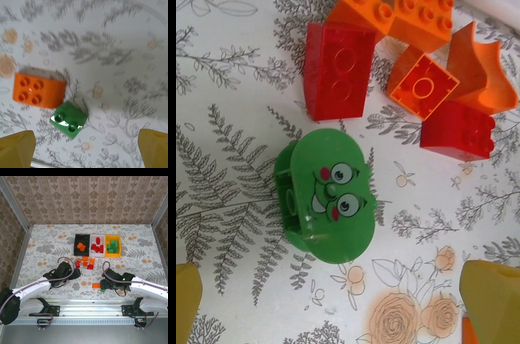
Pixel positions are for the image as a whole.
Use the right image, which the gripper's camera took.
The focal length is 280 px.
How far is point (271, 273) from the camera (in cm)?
14.5
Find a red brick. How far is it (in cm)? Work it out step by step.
Position in the image: (338, 70)
Edge pixels: (334, 119), (342, 24)
Apparent size = √((342 - 334)² + (119 - 24)²) = 95 px
True size ≈ 4.8 cm
Depth = focal length × true size / apparent size = 280 × 4.8 / 95 = 14.1 cm
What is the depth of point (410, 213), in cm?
18.6
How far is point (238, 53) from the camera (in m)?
0.148
